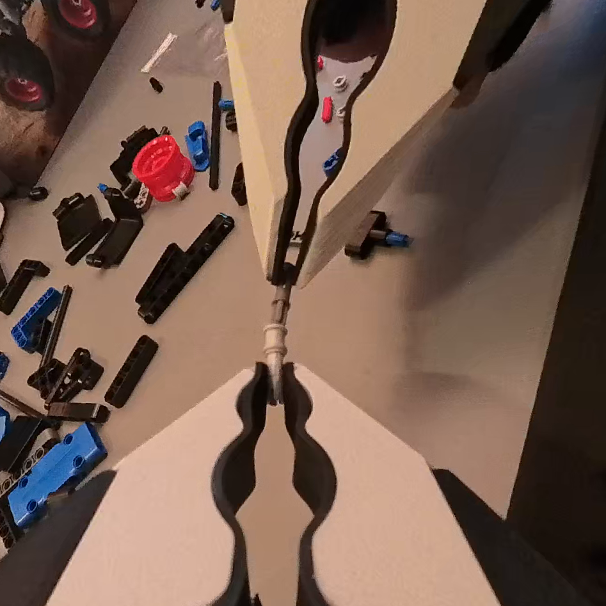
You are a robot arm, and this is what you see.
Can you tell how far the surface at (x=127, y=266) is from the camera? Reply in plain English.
The z-distance from the camera to the surface at (x=127, y=266) is 314 mm.

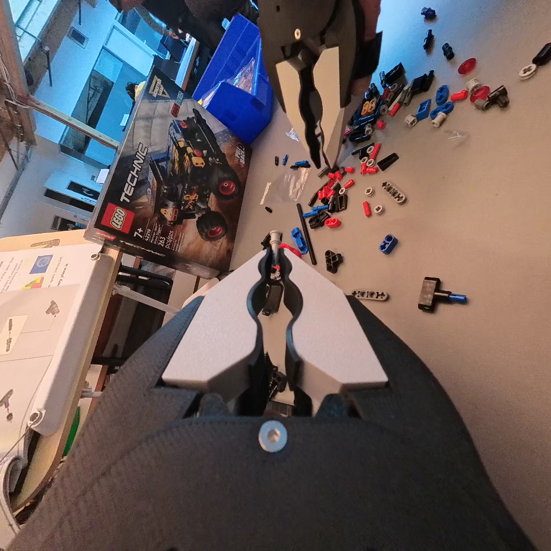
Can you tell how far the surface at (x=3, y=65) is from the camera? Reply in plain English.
The z-distance from the camera to the surface at (x=3, y=65) is 3977 mm.

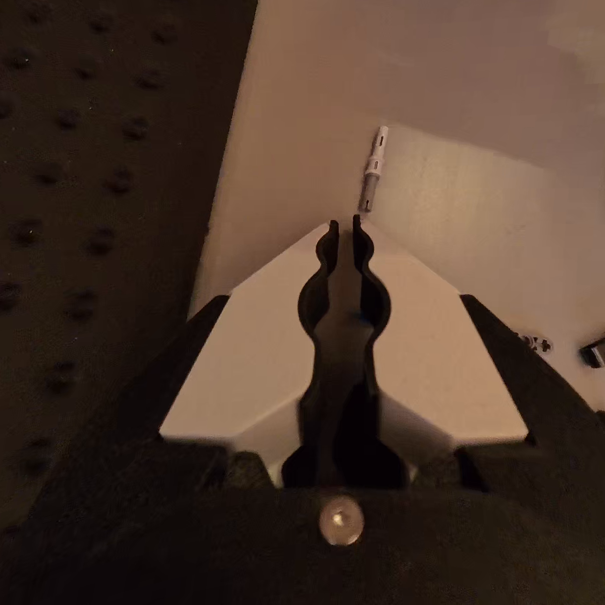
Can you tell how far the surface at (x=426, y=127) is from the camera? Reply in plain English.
The z-distance from the camera to the surface at (x=426, y=127) is 160 mm.

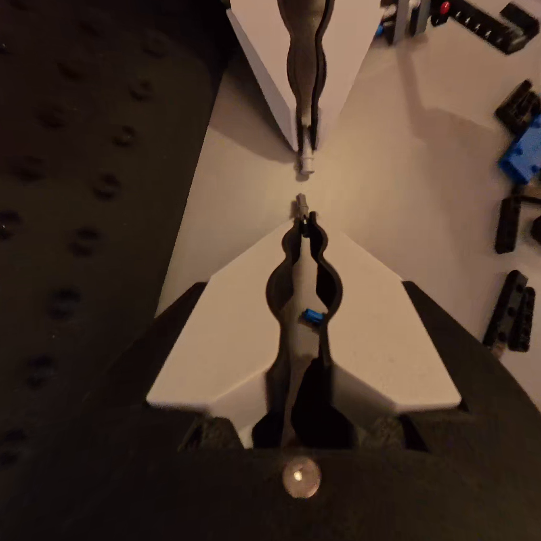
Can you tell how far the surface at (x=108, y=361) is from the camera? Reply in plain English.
The z-distance from the camera to the surface at (x=108, y=361) is 121 mm.

